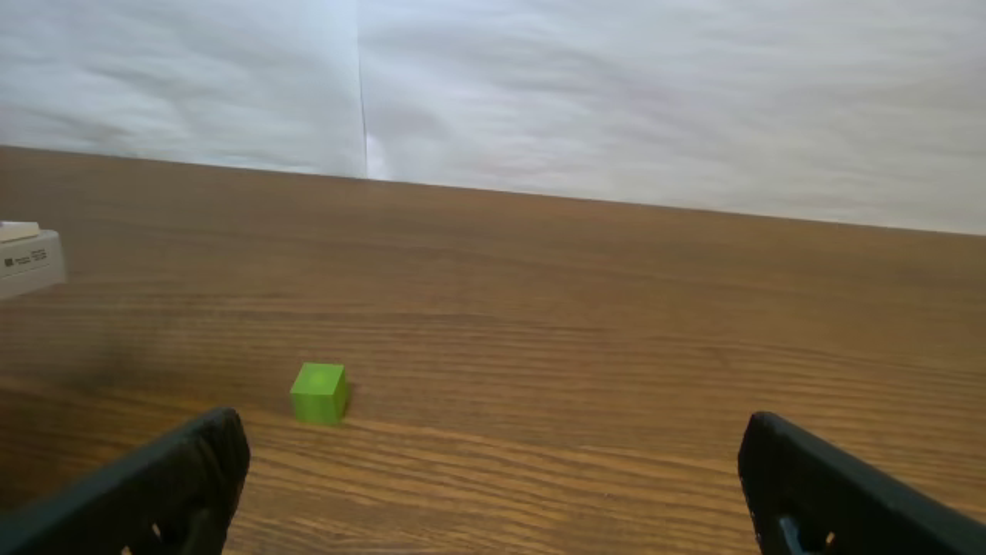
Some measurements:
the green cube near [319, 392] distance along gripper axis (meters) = 0.163
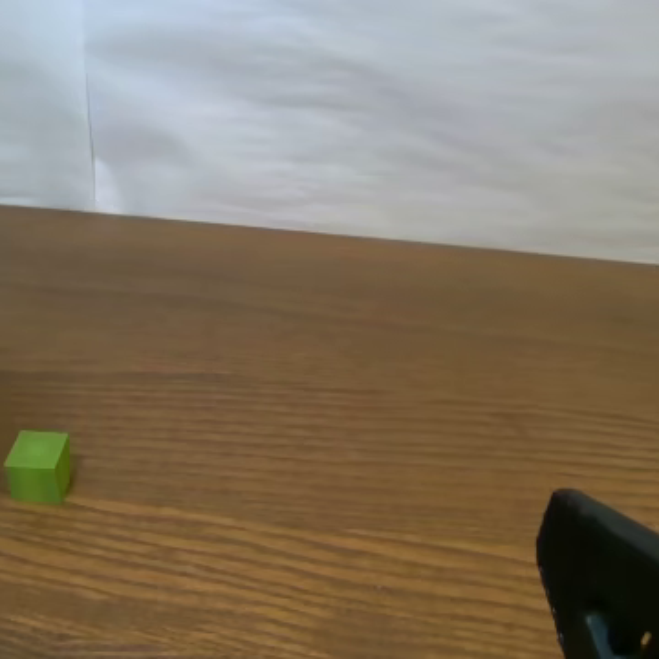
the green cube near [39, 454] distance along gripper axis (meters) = 0.171
